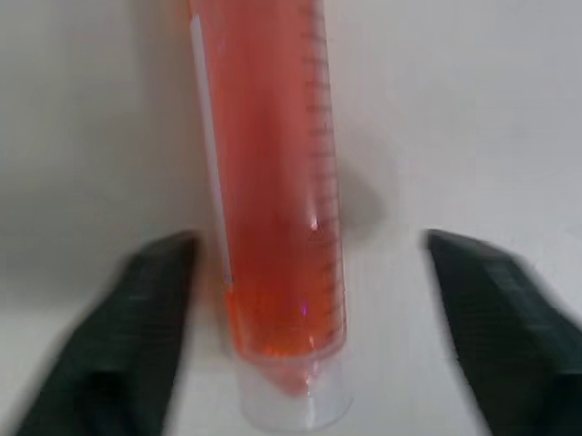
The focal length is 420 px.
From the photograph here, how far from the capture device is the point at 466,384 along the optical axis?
8.4cm

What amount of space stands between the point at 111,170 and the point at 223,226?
2.8 centimetres

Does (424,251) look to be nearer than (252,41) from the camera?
No

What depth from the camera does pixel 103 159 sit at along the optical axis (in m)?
0.089

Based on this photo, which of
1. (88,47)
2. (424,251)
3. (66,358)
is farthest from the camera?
(424,251)

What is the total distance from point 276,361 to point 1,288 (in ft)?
0.207

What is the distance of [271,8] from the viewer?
0.077 meters

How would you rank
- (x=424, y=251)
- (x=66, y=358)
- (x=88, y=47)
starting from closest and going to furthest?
1. (x=66, y=358)
2. (x=88, y=47)
3. (x=424, y=251)

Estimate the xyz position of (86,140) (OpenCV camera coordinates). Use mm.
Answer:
(-45, -17, 88)

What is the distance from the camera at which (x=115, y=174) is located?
9.0 cm

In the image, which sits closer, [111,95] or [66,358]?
[66,358]

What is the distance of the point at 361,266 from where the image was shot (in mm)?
107

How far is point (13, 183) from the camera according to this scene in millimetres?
86

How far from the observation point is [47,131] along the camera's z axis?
8.6 centimetres

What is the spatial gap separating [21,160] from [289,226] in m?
0.059

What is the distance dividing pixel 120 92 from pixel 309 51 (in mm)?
42

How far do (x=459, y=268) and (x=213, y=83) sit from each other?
0.209 ft

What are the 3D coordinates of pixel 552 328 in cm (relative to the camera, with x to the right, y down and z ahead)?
(4.1, 1.7, 6.6)

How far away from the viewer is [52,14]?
8.3cm

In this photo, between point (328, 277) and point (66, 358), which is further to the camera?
point (328, 277)

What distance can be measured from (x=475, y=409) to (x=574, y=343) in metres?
0.025

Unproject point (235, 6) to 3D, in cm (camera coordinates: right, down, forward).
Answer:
(-1.0, -4.0, 7.7)

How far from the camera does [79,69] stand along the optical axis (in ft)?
0.280
